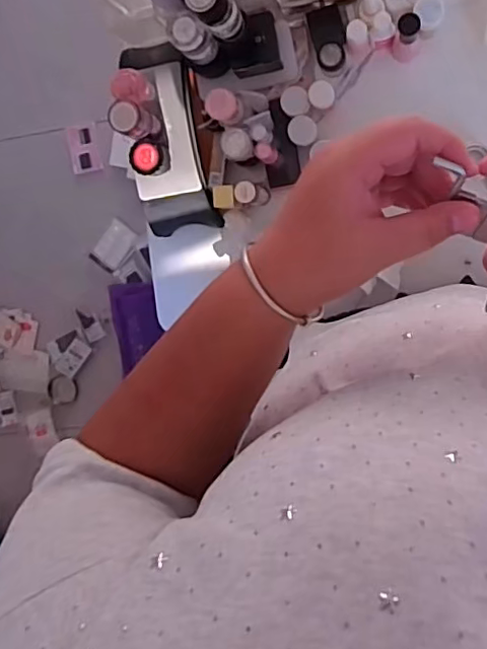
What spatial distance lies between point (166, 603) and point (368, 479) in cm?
9.4

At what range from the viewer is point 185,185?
2.062 feet

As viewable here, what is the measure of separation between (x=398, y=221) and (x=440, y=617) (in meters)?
0.188

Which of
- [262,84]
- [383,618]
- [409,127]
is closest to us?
[383,618]

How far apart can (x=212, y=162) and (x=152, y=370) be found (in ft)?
1.078

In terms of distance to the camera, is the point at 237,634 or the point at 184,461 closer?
the point at 237,634

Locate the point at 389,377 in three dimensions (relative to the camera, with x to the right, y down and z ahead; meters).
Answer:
(0.082, 0.029, 0.321)

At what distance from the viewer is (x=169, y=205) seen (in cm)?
65.0

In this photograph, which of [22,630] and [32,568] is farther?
[32,568]

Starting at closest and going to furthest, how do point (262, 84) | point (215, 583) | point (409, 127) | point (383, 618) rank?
point (383, 618), point (215, 583), point (409, 127), point (262, 84)

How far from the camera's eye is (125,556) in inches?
11.67

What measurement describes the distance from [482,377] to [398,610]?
0.476ft

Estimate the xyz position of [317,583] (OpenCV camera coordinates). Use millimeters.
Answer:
(28, 97, 224)

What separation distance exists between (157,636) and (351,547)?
8.0cm

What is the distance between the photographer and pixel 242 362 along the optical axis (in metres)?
0.360

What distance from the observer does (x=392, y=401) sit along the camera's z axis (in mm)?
296

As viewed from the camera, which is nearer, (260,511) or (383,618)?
(383,618)

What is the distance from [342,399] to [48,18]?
1.931 metres

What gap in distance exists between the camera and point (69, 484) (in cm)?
37.5

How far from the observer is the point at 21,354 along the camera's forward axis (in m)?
1.616

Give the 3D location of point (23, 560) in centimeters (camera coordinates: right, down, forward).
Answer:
(-11.0, 11.8, 31.4)

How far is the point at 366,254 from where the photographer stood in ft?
1.021

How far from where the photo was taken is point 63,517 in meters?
0.343
